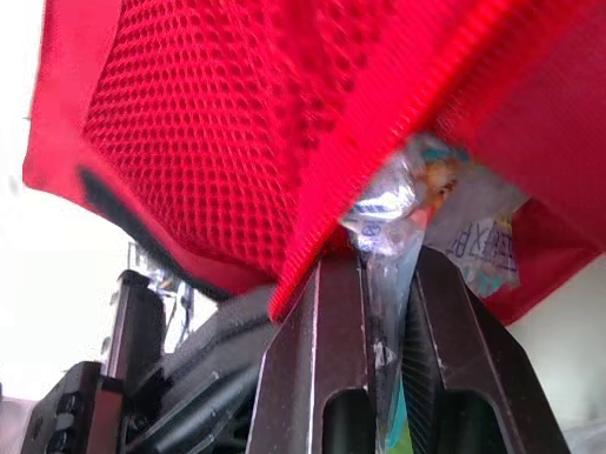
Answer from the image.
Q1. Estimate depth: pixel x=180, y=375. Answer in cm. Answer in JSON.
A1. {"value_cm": 11.5}

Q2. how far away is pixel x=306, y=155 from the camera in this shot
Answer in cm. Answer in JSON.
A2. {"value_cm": 9.0}

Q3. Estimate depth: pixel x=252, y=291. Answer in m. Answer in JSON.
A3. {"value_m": 0.115}

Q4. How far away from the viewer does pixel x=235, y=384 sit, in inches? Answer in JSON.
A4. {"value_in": 3.9}

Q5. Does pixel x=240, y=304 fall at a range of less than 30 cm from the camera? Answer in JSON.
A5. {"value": true}

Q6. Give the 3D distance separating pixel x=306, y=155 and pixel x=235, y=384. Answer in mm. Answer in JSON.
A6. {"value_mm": 51}

